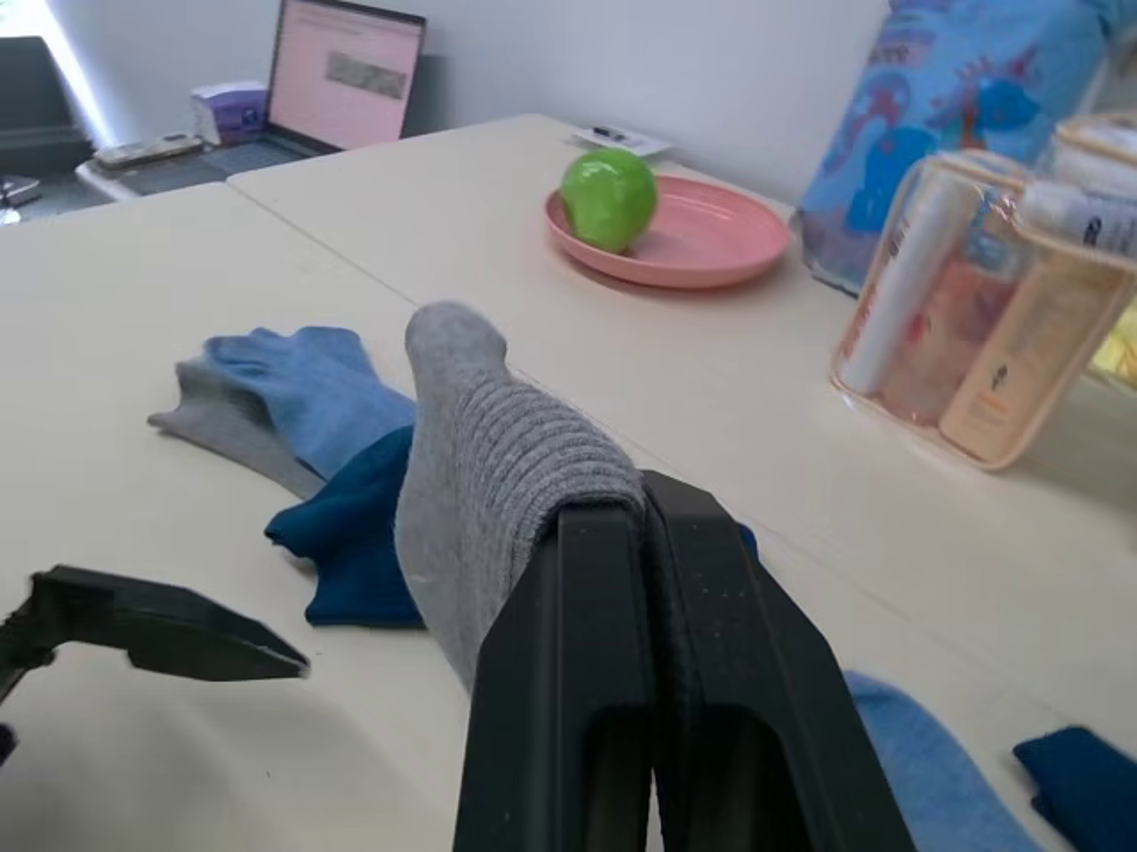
How much jaw opening does the green fruit @ (610,192) require (millimeters)?

74

Work out how far the green fruit @ (610,192) is from the camera's viewpoint. Report lengths in millimeters.

509

Distance from the pink plate @ (684,240) to the green fruit @ (610,192) (millimeters)?

92

